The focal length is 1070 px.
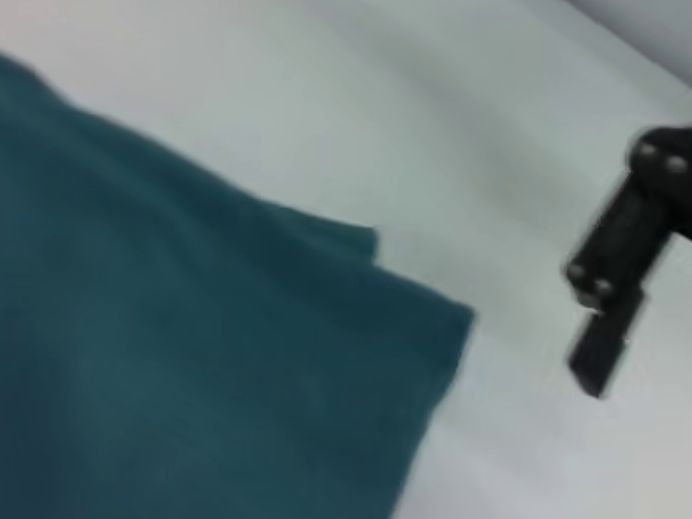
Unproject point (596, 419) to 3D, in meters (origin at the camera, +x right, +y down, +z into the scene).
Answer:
(0.100, 0.064, 0.434)

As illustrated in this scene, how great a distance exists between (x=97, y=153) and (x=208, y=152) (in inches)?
1.99

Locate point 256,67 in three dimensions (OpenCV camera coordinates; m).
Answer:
(-0.041, -0.089, 0.492)

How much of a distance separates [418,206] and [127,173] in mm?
139

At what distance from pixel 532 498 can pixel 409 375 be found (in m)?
0.061

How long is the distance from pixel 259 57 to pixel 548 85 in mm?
210

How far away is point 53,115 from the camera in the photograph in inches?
15.65

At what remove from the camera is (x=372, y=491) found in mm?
350

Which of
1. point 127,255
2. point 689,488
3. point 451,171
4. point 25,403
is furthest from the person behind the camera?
point 451,171

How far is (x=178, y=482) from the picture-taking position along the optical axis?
31.9cm

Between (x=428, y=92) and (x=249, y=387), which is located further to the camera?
(x=428, y=92)

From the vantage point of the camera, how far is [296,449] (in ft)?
1.140

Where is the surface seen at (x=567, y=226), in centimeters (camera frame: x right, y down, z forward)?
(11.0, -1.7, 53.0)

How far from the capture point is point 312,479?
34.3 cm

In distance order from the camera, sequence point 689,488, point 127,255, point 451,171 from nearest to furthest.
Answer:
point 127,255 < point 689,488 < point 451,171

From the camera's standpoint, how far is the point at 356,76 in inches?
20.92

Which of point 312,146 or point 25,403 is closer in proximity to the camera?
point 25,403

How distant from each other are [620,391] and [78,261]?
233mm

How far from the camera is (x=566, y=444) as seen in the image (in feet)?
1.359

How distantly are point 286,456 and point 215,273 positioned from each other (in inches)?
2.96

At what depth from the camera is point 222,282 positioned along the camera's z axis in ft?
1.254

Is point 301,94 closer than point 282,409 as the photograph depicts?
No

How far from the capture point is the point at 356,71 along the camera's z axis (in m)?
0.534
